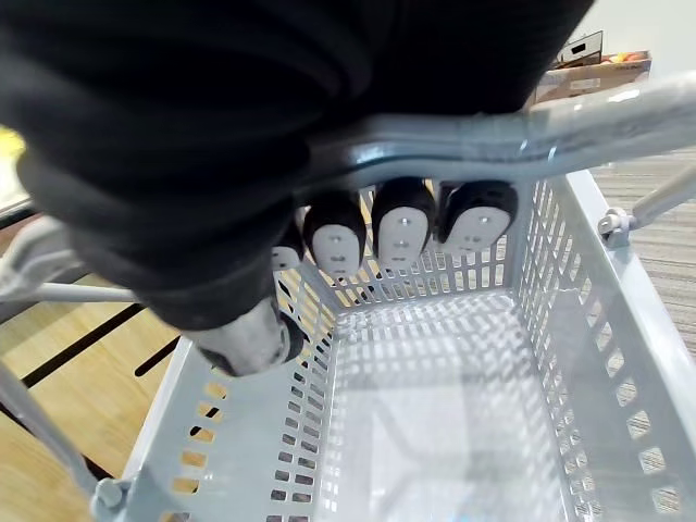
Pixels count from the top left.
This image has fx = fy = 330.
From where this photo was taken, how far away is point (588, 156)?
About 68mm
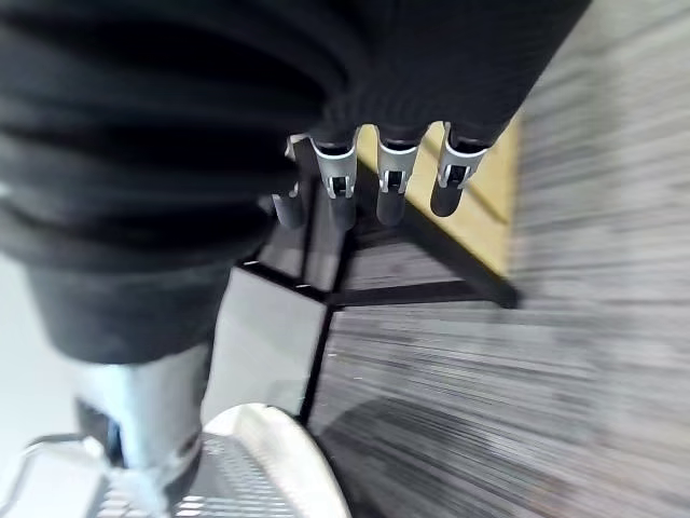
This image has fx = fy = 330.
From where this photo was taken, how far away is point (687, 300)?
About 416mm
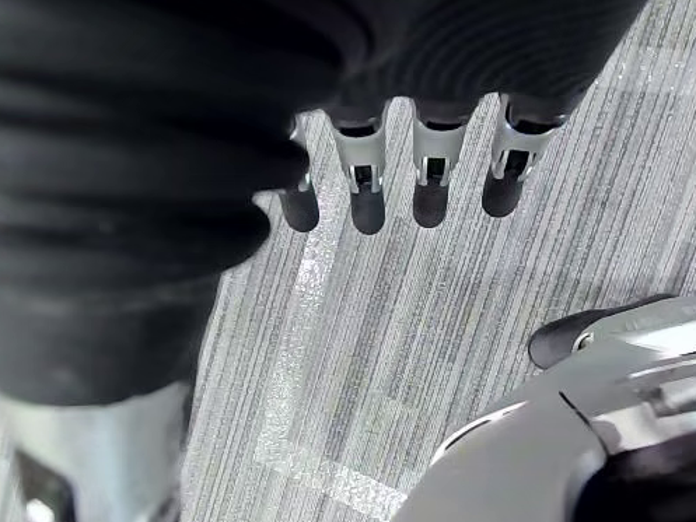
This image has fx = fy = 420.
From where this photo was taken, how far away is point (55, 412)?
About 63mm
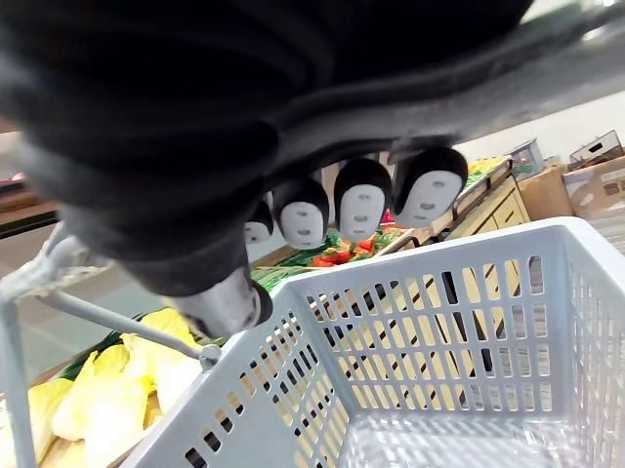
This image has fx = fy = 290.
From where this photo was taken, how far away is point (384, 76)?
About 60mm
